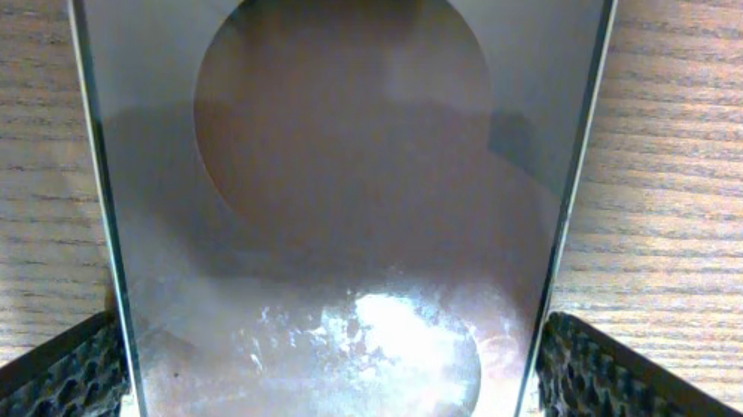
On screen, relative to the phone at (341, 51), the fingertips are lower.
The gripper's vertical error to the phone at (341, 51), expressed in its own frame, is 0.06 metres up.
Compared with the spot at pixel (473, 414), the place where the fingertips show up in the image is higher.
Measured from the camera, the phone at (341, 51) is 0.08 metres away.
